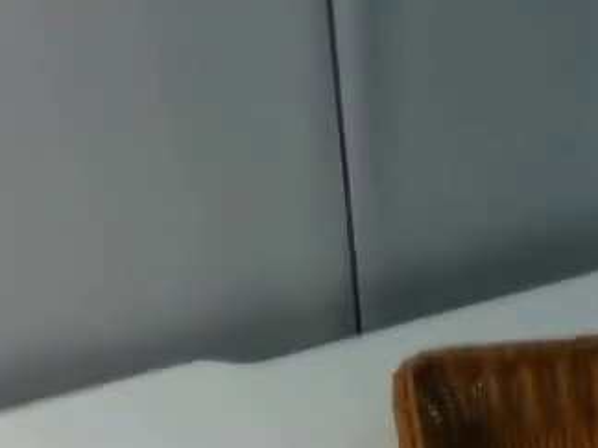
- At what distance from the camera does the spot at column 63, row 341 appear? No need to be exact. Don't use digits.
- Thirty-six inches
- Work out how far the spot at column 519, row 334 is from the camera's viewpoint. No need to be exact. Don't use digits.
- Thirty-four inches
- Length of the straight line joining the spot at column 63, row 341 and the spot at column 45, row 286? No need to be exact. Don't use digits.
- Two inches
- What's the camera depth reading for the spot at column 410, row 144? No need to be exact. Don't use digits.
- Thirty-seven inches
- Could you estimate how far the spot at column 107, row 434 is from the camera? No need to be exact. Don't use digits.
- Thirty-two inches
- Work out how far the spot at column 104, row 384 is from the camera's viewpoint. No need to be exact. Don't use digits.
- Thirty-seven inches
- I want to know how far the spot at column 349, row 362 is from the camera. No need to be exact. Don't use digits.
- Thirty-four inches
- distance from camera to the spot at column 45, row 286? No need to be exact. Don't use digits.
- Thirty-five inches
